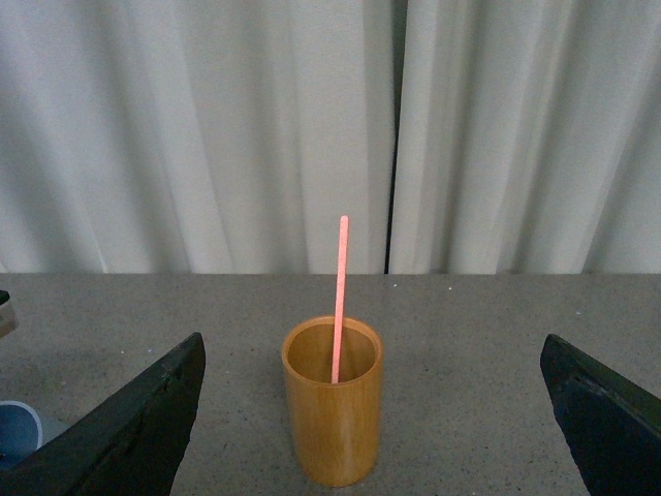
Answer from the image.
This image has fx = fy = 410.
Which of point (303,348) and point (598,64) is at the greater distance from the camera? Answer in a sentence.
Of point (303,348) and point (598,64), the camera is farther from point (598,64).
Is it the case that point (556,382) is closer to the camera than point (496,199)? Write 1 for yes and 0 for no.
1
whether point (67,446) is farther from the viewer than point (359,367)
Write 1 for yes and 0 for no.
0
